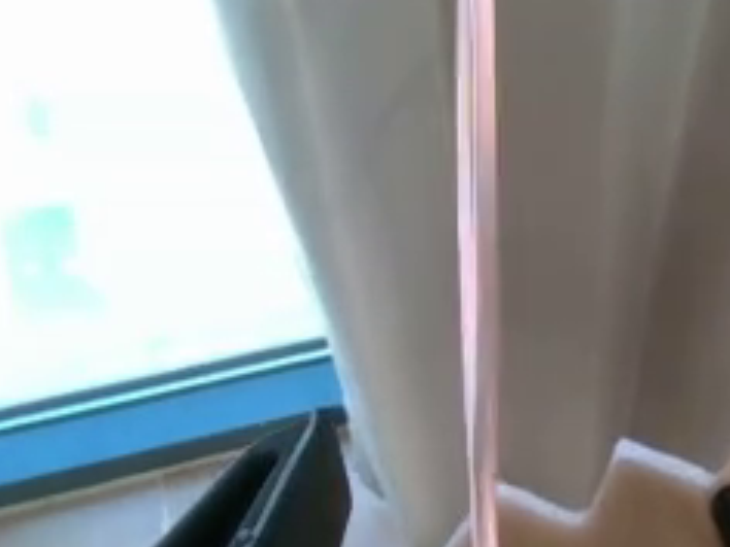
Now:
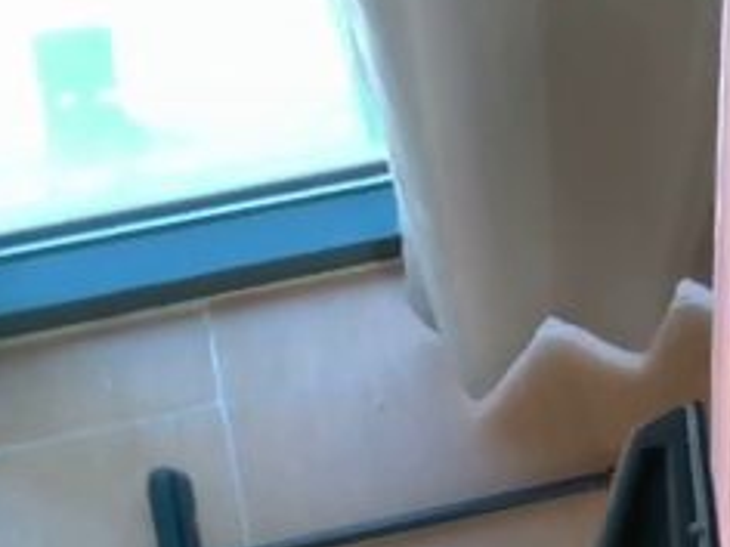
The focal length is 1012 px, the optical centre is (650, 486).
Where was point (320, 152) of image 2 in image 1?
[272, 327]
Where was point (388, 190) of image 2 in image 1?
[331, 362]
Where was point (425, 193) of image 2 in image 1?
[358, 365]
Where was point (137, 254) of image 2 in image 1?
[92, 432]
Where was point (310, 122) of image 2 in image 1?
[263, 297]
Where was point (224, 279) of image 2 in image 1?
[176, 452]
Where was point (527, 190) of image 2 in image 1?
[462, 362]
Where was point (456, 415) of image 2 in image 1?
out of view
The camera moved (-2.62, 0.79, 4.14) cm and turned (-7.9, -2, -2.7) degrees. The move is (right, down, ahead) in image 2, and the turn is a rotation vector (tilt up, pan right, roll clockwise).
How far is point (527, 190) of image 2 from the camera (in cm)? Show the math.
In image 1: (462, 362)
Lens distortion: small
Corrected for the turn = (462, 362) rotated by (7.9, 2, 2.7) degrees = (503, 210)
Shift in x = 503 − 527 = -24 px
Pixels from centre = 503 − 650 = -147 px
Depth = (focal length × move right − pixels from centre × move ahead) / shift = (1012 × (-2.62) − (-147) × 4.14) / (-24) = (-2651.44 − (-608.58)) / (-24) = -2042.86 / (-24) = 85.1 cm
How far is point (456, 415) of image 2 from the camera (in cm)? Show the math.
In image 1: out of view, so can't triangulate
Estimated depth ≈ 117.5 cm
